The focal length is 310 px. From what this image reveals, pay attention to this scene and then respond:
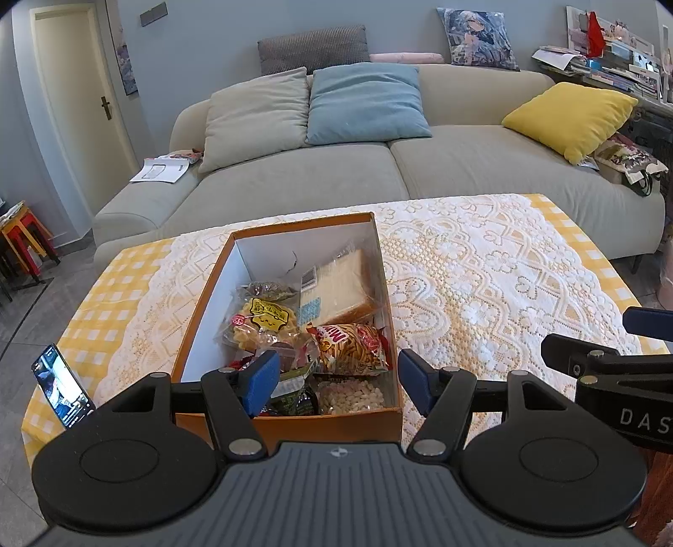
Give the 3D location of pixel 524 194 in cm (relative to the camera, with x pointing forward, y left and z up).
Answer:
(65.5, -46.0, 21.4)

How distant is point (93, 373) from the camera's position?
41.7 centimetres

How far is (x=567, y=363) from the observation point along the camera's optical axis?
0.119 metres

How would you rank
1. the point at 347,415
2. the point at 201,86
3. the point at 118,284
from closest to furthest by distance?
the point at 347,415 → the point at 118,284 → the point at 201,86

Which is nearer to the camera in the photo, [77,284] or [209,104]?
[209,104]

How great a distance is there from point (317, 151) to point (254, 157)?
0.244 meters

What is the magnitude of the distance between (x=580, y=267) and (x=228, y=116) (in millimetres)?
1235

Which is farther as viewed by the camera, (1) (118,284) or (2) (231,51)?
(2) (231,51)

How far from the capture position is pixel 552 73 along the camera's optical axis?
3.430 feet

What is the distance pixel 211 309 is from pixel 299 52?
4.237 ft

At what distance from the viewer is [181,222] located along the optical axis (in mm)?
813

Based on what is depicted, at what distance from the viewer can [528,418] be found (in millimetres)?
63

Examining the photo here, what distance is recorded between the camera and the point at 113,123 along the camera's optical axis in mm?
2115

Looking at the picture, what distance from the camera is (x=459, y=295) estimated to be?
44.5cm

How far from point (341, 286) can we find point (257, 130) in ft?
2.918

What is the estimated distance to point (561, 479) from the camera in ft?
0.134

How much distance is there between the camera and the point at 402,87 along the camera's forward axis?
1.015 meters

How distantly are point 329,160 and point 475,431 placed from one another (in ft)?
2.795

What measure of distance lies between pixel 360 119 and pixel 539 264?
790 mm

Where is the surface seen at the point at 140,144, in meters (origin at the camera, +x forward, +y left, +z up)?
(2.316, 1.854, 1.285)

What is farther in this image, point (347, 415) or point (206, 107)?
point (206, 107)

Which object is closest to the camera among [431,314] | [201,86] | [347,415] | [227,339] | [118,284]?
[347,415]

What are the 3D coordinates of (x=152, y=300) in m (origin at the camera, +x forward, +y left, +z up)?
(0.544, 0.367, -0.038)
